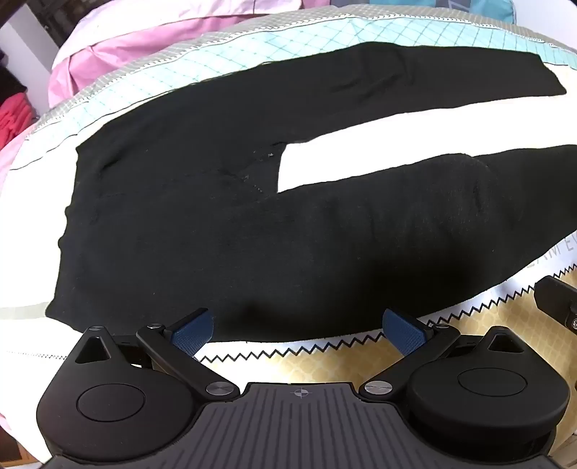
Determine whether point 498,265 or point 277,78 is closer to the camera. Point 498,265, it seems.
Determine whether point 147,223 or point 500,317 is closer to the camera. Point 500,317, it seems.
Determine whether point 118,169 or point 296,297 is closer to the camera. Point 296,297, it seems.
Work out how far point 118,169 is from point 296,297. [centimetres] Just about 26.1 cm.
